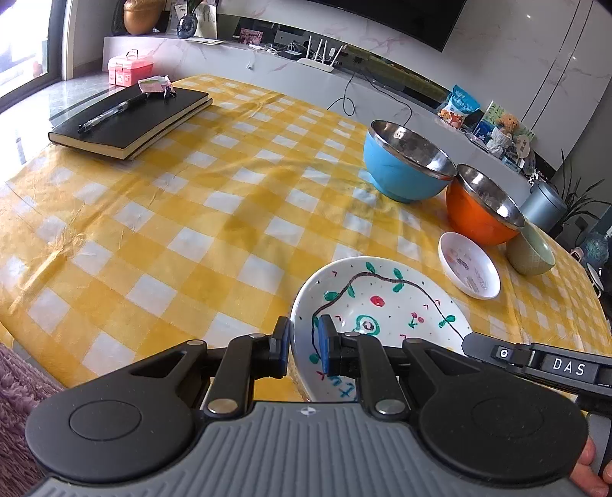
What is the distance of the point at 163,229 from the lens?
207mm

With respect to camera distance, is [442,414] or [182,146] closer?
[442,414]

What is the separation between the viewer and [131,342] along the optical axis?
143 mm

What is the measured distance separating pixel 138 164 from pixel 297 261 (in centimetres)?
19.4

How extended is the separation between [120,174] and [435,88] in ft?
5.689

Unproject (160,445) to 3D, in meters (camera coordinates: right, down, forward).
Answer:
(-0.029, 0.038, 0.042)

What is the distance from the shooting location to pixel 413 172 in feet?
0.933

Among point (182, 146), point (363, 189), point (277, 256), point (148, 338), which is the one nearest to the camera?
point (148, 338)

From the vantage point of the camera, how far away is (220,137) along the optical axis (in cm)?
32.2

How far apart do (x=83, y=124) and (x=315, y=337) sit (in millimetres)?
331

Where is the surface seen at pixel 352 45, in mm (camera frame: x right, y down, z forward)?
(261, -1203, 1301)

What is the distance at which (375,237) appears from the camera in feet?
0.922

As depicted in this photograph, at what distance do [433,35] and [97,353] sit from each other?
5.647 ft

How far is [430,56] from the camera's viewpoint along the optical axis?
121.2 cm

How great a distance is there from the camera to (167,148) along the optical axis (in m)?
0.279

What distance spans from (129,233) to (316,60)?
1.587 metres

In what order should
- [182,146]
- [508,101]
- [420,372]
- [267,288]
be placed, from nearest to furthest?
[420,372] < [267,288] < [182,146] < [508,101]

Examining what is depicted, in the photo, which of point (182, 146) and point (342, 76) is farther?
point (342, 76)

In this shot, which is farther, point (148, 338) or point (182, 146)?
point (182, 146)

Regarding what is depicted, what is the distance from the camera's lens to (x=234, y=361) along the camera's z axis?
0.081m

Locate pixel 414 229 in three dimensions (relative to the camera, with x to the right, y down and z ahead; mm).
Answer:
(125, -29, 313)

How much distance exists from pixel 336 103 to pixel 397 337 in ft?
4.731

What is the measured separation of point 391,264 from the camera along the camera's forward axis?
8.15 inches
